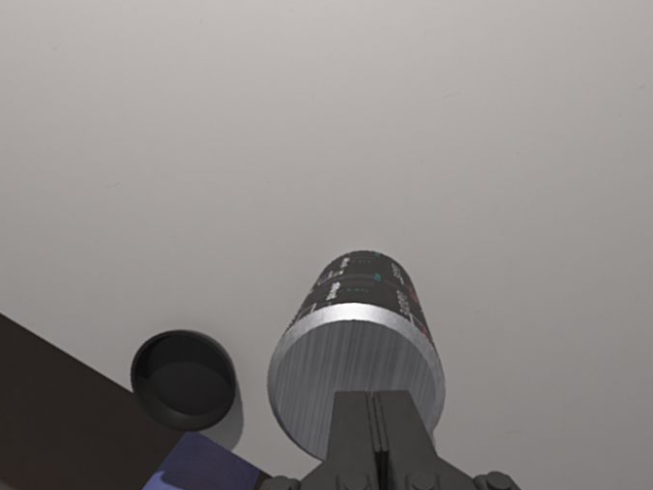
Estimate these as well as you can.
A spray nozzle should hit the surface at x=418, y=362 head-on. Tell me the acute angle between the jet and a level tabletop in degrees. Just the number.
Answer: 90
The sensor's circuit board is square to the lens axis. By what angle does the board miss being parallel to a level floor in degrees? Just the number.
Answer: 11
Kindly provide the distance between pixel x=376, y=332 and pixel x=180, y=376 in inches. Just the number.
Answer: 8
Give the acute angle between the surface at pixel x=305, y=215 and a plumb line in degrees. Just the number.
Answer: 90
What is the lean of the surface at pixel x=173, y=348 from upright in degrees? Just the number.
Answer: 90
